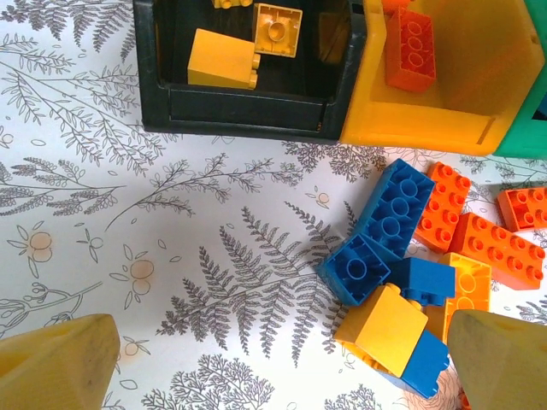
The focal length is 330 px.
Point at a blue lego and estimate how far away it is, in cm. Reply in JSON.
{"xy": [354, 269], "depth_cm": 20.6}
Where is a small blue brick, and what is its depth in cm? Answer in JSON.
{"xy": [428, 360], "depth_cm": 18.4}
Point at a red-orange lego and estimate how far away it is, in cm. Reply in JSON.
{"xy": [436, 228], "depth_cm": 23.5}
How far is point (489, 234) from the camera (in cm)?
23.3
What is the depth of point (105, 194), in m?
0.202
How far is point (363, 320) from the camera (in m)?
0.186
